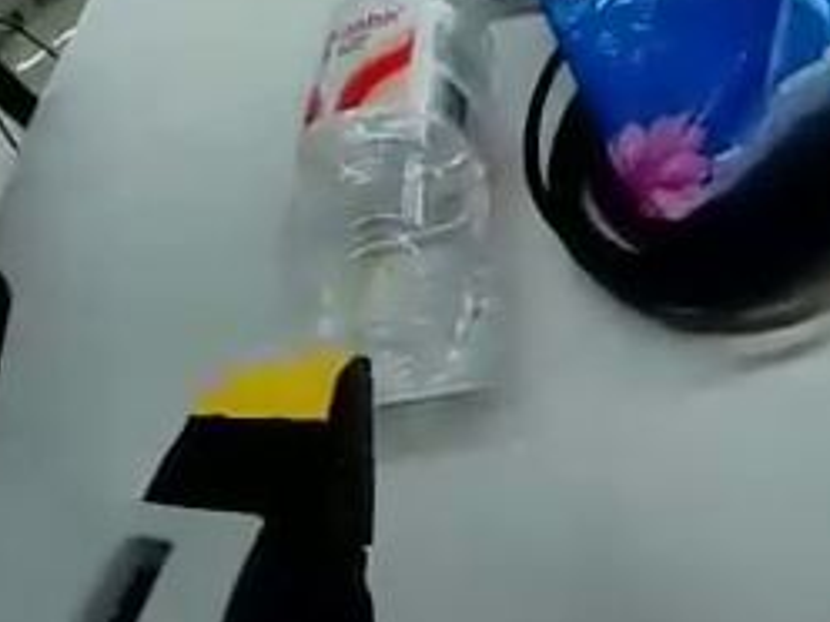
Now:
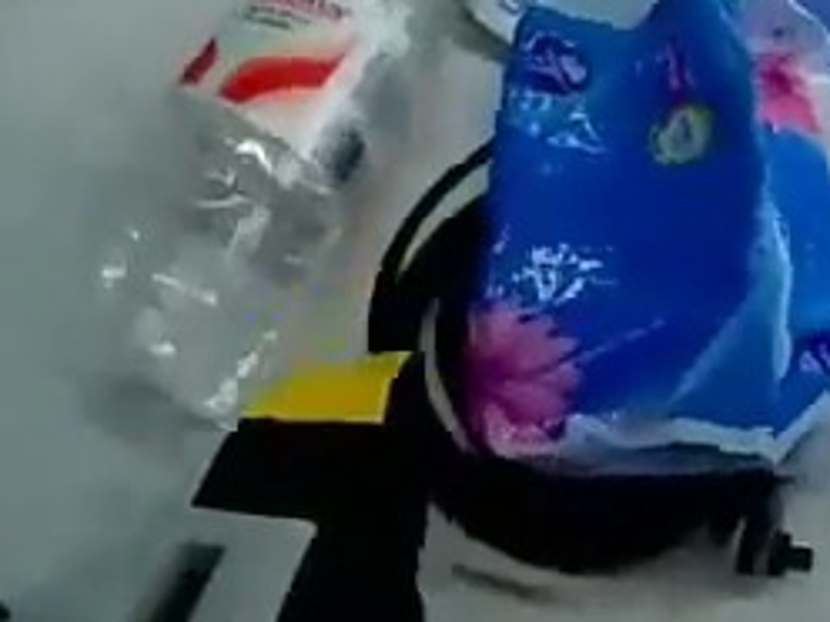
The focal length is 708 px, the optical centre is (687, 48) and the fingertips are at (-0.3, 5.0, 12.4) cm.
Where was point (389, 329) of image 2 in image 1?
[558, 218]
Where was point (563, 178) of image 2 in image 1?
[619, 32]
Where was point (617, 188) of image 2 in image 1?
[658, 11]
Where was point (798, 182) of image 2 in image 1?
out of view
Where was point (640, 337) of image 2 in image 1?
[734, 76]
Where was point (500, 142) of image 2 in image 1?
[562, 43]
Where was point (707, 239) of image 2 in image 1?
out of view
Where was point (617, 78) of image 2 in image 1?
out of view
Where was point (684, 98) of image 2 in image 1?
out of view
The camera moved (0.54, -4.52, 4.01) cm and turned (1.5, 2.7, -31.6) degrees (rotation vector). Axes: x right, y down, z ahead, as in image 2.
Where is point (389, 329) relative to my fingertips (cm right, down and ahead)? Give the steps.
In image 1: (558, 218)
Lens distortion: too large to triangulate
Depth: about 14.9 cm
Right of the camera: about -7.1 cm
Down from the camera: about 6.7 cm
Offset = (right, down, depth) - fingertips = (-7.1, 6.7, 14.9) - (-0.3, 5.0, 12.4) = (-6.8, 1.7, 2.5) cm
Would the fingertips close on that exact spot? no
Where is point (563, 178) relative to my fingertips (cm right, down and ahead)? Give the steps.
In image 1: (619, 32)
Lens distortion: small
Without the rotation = (619, 32) rotated by (-1.5, -2.7, 31.6) degrees = (600, 7)
Shift in y = 7 - 178 = -171 px
Pixels from centre = 7 - 48 = -41 px
Depth = (focal length * move down - pixels from centre * move ahead) / shift = (708 * (-4.52) - (-41) * 4.01) / (-171) = (-3200.16 - (-164.41)) / (-171) = -3035.75 / (-171) = 17.8 cm
Right of the camera: about -3.2 cm
Down from the camera: about 3.4 cm
Offset = (right, down, depth) - fingertips = (-3.2, 3.4, 17.8) - (-0.3, 5.0, 12.4) = (-2.9, -1.6, 5.4) cm
Would the fingertips close on that exact spot? no
